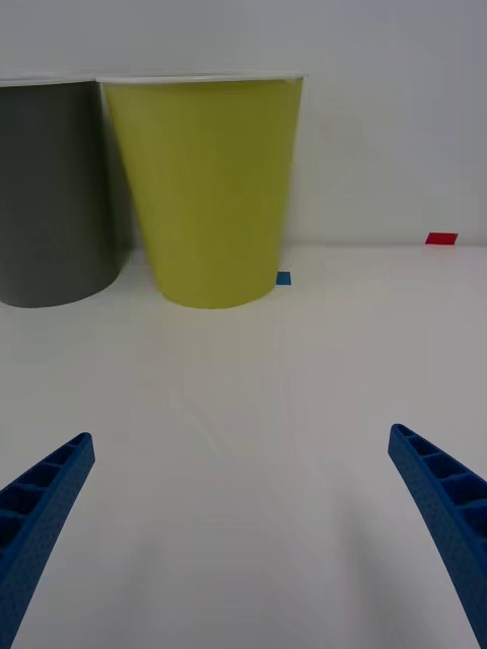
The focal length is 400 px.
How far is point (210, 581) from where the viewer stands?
0.714 ft

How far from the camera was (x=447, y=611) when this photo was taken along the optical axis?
0.203 meters

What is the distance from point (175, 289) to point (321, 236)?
0.256 meters

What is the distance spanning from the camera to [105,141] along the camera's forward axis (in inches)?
17.72

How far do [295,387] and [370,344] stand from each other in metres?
0.102

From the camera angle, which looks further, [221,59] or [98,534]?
[221,59]

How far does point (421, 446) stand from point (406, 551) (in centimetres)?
13.9

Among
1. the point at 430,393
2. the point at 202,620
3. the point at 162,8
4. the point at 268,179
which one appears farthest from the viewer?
the point at 162,8

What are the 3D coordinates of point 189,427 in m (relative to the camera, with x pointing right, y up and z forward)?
(-0.039, -0.078, 0.311)

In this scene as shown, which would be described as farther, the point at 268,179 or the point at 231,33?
the point at 231,33

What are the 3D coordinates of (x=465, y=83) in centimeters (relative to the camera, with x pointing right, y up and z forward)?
(27.2, 29.4, 47.5)

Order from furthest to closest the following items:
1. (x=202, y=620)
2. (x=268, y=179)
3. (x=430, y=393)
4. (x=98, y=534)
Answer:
(x=268, y=179)
(x=430, y=393)
(x=98, y=534)
(x=202, y=620)

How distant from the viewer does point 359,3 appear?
433 mm

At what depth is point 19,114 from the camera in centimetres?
34.7

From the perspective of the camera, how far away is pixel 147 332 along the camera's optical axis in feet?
1.387

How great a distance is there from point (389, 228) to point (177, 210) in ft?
1.131

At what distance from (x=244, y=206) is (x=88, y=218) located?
0.182m

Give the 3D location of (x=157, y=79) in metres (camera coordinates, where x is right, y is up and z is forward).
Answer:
(-0.064, 0.196, 0.311)

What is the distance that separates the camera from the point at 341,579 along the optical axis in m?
0.217

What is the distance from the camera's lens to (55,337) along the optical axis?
0.417m

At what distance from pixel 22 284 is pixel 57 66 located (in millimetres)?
269

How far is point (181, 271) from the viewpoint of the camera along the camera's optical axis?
1.417 feet

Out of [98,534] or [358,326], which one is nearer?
[98,534]
